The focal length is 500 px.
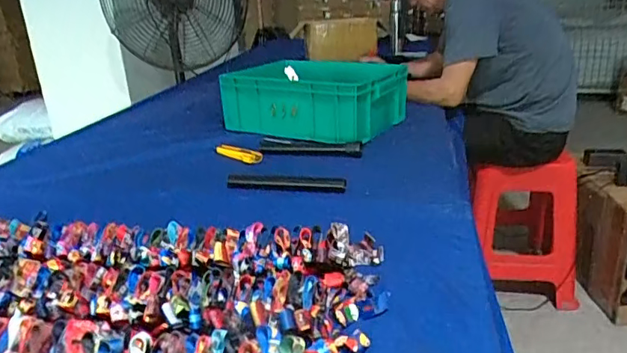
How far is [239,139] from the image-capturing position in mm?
1243

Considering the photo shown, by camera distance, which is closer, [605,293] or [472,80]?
[472,80]

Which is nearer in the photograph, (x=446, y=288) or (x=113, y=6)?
(x=446, y=288)

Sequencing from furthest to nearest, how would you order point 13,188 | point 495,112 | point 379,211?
point 495,112 > point 13,188 > point 379,211

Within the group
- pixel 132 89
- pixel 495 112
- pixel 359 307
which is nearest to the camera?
pixel 359 307

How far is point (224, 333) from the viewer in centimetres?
47.8

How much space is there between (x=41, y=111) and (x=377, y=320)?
256.1cm

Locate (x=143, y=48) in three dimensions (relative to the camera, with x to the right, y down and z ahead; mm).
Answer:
(-646, -484, 1896)

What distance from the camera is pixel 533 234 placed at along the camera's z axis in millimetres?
2145

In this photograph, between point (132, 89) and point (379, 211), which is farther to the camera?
point (132, 89)

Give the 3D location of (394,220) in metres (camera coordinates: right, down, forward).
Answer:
(0.151, 0.081, 0.930)

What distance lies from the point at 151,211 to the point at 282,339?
1.914 ft

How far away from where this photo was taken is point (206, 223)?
3.209 feet

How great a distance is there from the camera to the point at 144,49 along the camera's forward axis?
1.897 metres

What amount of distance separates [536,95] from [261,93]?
0.815m

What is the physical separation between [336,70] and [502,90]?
582mm

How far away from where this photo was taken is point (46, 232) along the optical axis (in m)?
0.732

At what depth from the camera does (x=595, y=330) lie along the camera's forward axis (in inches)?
62.82

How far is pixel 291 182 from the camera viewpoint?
891 millimetres

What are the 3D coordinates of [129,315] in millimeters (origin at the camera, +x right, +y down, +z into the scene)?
(-197, 149, 536)

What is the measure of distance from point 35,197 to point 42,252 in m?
0.391

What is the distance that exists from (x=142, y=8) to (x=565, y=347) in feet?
6.015

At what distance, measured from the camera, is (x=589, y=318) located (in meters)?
1.646
